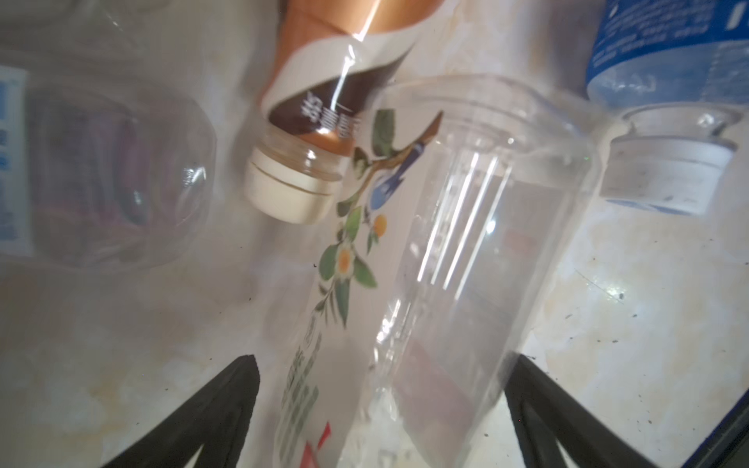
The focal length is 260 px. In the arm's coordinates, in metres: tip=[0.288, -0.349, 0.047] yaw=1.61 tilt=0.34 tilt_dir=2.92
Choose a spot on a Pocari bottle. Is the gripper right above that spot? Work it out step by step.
Pocari bottle: pixel (669, 61)
Going straight down, the gripper lands at: (369, 321)
Gap right in the image: about 0.093 m
Gap up in the image: about 0.098 m
Image right, in the arm's axes = (cos(yaw), sin(yaw)) = (cos(1.61), sin(1.61)) = (-0.039, 0.999)
Image up, in the arm's axes = (-sin(yaw), cos(yaw)) = (-0.999, -0.039)
Move = gap right * image right + gap up * image up = 0.093 * (-0.039, 0.999) + 0.098 * (-0.999, -0.039) = (-0.102, 0.089) m
New position = tip + move = (0.288, -0.349) + (-0.102, 0.089) = (0.186, -0.260) m
Distance to move = sqrt((-0.102)^2 + 0.089^2) = 0.135 m
Lined up (within 0.02 m)? 0.135 >= 0.02, so no
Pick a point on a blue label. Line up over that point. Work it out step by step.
Blue label: pixel (643, 26)
Going straight down, the gripper lands at: (369, 321)
Gap right in the image: about 0.089 m
Gap up in the image: about 0.111 m
Image right, in the arm's axes = (cos(yaw), sin(yaw)) = (cos(1.61), sin(1.61)) = (-0.039, 0.999)
Image up, in the arm's axes = (-sin(yaw), cos(yaw)) = (-0.999, -0.039)
Move = gap right * image right + gap up * image up = 0.089 * (-0.039, 0.999) + 0.111 * (-0.999, -0.039) = (-0.114, 0.085) m
New position = tip + move = (0.288, -0.349) + (-0.114, 0.085) = (0.174, -0.264) m
Distance to move = sqrt((-0.114)^2 + 0.085^2) = 0.142 m
Lined up before moving (within 0.02 m)? 0.142 >= 0.02, so no
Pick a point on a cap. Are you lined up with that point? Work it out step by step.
Cap: pixel (664, 172)
Going straight down, the gripper lands at: (369, 321)
Gap right in the image: about 0.100 m
Gap up in the image: about 0.066 m
Image right, in the arm's axes = (cos(yaw), sin(yaw)) = (cos(1.61), sin(1.61)) = (-0.039, 0.999)
Image up, in the arm's axes = (-sin(yaw), cos(yaw)) = (-0.999, -0.039)
Move = gap right * image right + gap up * image up = 0.100 * (-0.039, 0.999) + 0.066 * (-0.999, -0.039) = (-0.070, 0.097) m
New position = tip + move = (0.288, -0.349) + (-0.070, 0.097) = (0.218, -0.252) m
Distance to move = sqrt((-0.070)^2 + 0.097^2) = 0.120 m
Lined up (within 0.02 m)? 0.120 >= 0.02, so no
